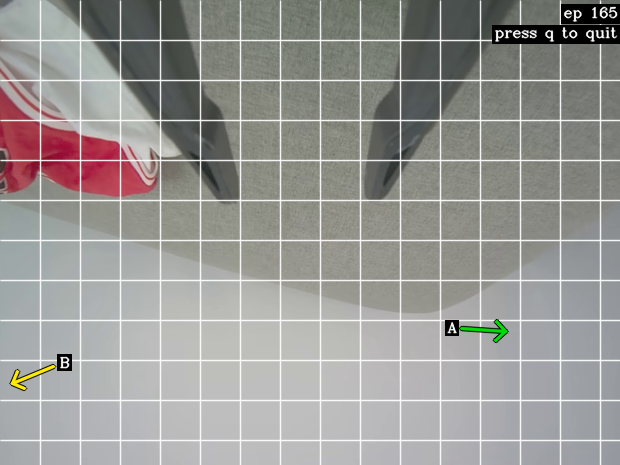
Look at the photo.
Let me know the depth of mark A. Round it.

26 inches

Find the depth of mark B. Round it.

18 inches

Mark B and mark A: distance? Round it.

35 inches

